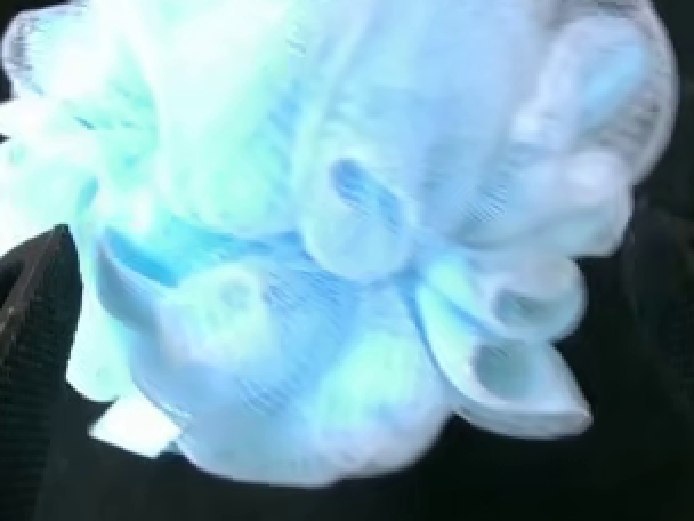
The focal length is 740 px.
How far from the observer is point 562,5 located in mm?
129

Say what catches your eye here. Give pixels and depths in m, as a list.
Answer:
- pouf [332, 154]: 0.112 m

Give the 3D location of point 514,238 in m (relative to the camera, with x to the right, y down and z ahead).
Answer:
(0.029, -0.004, 0.130)

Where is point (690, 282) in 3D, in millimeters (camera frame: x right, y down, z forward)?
(47, 3, 105)

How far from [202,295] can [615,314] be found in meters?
0.154

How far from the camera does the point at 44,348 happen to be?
10.0cm

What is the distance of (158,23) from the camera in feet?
0.346

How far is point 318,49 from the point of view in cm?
10.5

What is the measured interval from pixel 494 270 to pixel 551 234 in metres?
0.013

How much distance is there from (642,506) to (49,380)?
0.204 meters

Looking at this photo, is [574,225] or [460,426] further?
[460,426]

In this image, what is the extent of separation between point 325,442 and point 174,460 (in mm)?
118

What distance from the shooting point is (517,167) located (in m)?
0.127

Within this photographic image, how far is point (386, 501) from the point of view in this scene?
239 mm

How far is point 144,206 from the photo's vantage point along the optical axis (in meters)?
0.123

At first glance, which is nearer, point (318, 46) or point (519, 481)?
point (318, 46)

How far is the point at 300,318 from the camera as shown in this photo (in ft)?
0.414

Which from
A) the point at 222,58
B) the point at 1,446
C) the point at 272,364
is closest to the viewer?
the point at 1,446
